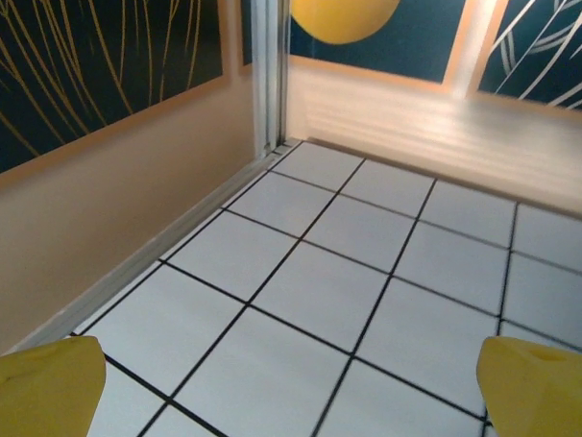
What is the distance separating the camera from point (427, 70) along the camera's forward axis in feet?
1.537

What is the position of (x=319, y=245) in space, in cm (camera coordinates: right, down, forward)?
(2.9, 2.8, 39.8)

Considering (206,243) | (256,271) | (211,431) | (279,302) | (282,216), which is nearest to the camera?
(211,431)

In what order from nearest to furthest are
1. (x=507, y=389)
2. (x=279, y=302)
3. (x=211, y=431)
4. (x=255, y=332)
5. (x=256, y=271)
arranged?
1. (x=507, y=389)
2. (x=211, y=431)
3. (x=255, y=332)
4. (x=279, y=302)
5. (x=256, y=271)

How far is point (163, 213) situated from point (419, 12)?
0.382m

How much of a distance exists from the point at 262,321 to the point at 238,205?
0.547 ft

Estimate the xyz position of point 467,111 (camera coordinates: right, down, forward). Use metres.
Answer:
(0.218, -0.132, 0.470)

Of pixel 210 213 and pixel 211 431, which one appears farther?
pixel 210 213

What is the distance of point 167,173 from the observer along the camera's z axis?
444mm

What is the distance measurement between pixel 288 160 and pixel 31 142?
310 millimetres

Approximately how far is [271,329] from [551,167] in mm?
389

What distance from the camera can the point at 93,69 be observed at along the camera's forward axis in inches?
13.00

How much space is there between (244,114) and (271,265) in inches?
10.69

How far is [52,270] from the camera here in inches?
13.56

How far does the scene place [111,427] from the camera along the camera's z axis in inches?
9.83

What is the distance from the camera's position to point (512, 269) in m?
0.380

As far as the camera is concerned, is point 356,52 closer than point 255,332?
No

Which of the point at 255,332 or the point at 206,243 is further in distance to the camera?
the point at 206,243

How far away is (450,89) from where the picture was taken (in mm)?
467

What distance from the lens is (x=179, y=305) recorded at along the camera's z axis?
13.03 inches

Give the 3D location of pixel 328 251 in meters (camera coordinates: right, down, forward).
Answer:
(0.039, 0.034, 0.392)

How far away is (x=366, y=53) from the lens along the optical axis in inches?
19.41
